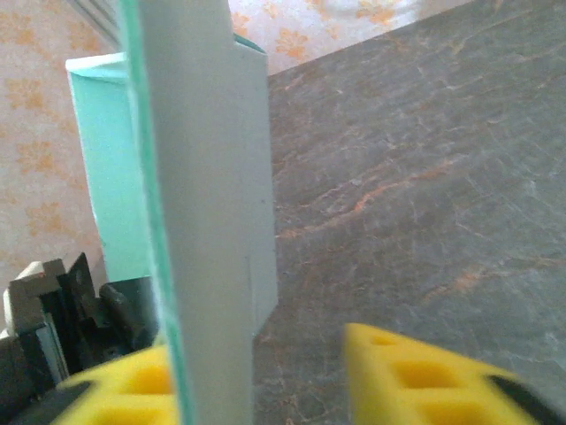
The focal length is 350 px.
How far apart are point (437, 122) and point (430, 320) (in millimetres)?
183

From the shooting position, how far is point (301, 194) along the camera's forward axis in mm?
364

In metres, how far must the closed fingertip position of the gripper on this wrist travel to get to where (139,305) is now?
0.115

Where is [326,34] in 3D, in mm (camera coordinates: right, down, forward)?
(57, -250, 490)

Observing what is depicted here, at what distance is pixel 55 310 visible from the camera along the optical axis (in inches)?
5.76

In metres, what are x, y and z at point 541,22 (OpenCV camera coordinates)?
(0.232, -0.170, 0.312)

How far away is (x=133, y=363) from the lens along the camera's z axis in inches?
2.80

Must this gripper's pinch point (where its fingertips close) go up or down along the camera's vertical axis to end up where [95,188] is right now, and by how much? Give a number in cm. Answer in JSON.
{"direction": "up", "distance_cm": 4.7}

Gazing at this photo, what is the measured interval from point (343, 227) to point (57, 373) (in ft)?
0.748

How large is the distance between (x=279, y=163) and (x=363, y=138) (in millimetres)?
111

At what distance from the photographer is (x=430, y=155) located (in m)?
0.298

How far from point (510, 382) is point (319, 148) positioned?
0.345m

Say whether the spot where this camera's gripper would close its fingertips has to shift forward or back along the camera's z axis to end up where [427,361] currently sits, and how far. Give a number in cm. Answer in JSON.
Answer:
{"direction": "back", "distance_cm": 2.2}

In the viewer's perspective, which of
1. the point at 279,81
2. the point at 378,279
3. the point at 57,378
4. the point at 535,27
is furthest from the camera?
the point at 279,81

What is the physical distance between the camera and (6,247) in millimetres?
494

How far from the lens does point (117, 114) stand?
0.181 m

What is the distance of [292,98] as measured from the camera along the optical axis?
1.636 ft

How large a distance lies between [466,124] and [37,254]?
59.7 cm

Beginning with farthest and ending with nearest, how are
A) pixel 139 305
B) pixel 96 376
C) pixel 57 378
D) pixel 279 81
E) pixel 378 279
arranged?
pixel 279 81, pixel 378 279, pixel 139 305, pixel 57 378, pixel 96 376

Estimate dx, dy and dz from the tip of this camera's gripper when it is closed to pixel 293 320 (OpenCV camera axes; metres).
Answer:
(0.005, 0.054, 0.187)

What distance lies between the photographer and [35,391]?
0.431 ft

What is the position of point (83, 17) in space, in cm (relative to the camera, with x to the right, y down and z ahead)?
(-34.2, -32.4, 57.7)

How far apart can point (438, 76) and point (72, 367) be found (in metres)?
0.378

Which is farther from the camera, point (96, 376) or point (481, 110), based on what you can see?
point (481, 110)

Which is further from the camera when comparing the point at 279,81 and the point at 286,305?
the point at 279,81

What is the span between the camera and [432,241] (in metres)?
0.251

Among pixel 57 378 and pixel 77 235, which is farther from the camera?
pixel 77 235
